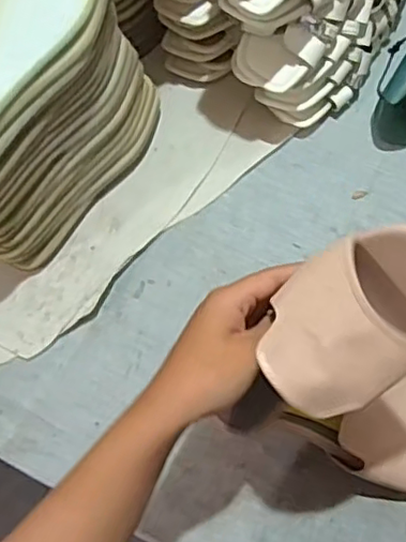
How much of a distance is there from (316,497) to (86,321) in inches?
10.89

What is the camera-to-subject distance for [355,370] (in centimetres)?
36.8

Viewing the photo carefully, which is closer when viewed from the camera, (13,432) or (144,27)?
(13,432)

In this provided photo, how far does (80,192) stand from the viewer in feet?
2.174

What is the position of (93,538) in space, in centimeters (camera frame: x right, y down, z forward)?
(-5.9, 15.2, 38.4)

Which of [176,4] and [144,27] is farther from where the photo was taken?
[144,27]

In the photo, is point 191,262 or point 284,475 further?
point 191,262

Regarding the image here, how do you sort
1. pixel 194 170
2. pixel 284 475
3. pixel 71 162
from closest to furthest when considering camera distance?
1. pixel 284 475
2. pixel 71 162
3. pixel 194 170

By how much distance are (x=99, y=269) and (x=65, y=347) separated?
0.271 feet

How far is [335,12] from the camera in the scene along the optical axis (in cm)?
59.1

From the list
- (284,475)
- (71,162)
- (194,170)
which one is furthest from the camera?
(194,170)

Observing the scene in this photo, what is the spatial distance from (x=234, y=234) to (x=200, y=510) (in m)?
0.266

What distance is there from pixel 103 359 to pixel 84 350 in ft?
0.071

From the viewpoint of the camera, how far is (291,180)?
669 mm

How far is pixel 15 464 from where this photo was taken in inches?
24.09

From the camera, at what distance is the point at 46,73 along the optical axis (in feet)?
1.717

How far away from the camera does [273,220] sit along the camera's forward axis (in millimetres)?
661

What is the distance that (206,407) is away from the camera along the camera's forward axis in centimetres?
38.1

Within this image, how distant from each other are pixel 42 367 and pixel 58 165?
7.60 inches

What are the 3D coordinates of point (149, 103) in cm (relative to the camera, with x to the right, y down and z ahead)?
(-5.5, -18.1, 68.9)

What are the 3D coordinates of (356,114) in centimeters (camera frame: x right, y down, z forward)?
(17.2, -17.7, 68.0)

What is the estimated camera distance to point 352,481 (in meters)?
0.544

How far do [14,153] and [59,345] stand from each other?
0.643 feet
